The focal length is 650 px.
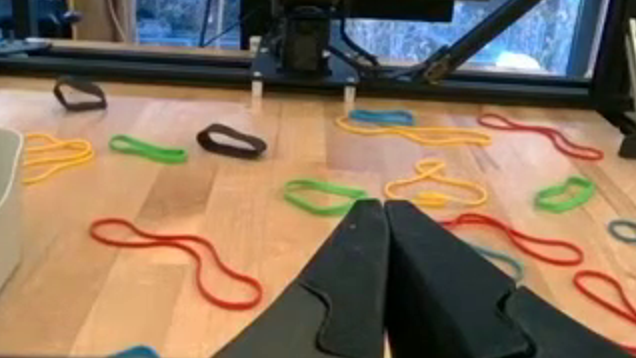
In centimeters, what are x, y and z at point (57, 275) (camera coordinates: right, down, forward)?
(-16.1, 5.8, 40.2)

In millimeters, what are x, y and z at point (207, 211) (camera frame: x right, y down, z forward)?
(-83, 23, 484)

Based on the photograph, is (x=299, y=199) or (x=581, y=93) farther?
(x=581, y=93)

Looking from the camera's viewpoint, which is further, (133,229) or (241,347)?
(133,229)

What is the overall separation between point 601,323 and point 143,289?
0.902 feet

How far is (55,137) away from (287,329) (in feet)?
1.879

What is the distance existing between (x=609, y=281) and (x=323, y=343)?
1.395 feet

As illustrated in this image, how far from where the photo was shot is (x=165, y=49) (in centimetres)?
82.4

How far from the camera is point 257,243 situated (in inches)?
17.79

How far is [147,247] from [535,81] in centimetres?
54.4

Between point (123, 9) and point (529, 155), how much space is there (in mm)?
1652

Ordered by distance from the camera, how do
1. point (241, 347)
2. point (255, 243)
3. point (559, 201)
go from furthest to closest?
point (559, 201), point (255, 243), point (241, 347)

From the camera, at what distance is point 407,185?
0.550 meters

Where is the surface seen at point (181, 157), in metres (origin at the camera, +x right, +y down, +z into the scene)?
(-0.121, -0.020, 0.568)

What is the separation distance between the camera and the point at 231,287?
0.404 metres

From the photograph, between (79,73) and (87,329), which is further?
(79,73)

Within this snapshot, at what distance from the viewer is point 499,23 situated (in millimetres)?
744

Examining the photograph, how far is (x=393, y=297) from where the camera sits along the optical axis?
3.55 inches

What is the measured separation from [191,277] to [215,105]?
1.041 feet

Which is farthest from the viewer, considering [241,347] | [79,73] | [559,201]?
[79,73]

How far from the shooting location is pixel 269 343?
0.206 feet

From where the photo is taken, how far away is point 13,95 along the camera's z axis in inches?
26.48

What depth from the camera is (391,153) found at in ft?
1.987
